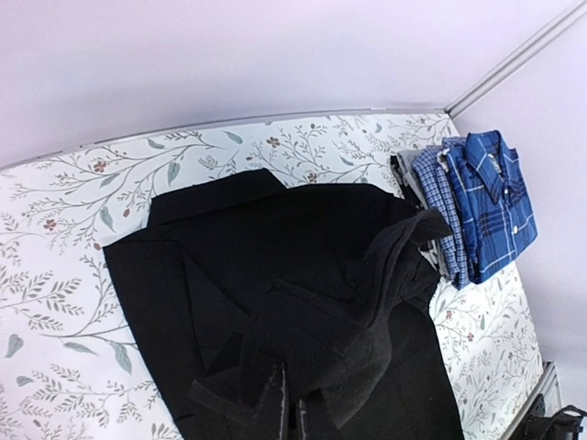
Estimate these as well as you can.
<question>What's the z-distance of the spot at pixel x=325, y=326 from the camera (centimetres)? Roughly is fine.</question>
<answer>The spot at pixel x=325, y=326 sits 11 cm from the camera.</answer>
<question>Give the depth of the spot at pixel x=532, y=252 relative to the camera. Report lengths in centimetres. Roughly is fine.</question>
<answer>The z-distance from the camera to the spot at pixel x=532, y=252 is 60 cm.</answer>
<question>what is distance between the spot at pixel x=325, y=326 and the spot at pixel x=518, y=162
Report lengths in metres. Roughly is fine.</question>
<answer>The vector from the spot at pixel x=325, y=326 to the spot at pixel x=518, y=162 has a length of 0.65 m.</answer>
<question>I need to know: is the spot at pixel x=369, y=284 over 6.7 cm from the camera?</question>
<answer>Yes.</answer>
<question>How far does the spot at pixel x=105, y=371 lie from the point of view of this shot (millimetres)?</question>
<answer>From the lens, the spot at pixel x=105, y=371 is about 258 mm away.</answer>
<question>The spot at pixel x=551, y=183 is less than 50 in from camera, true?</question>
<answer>Yes.</answer>
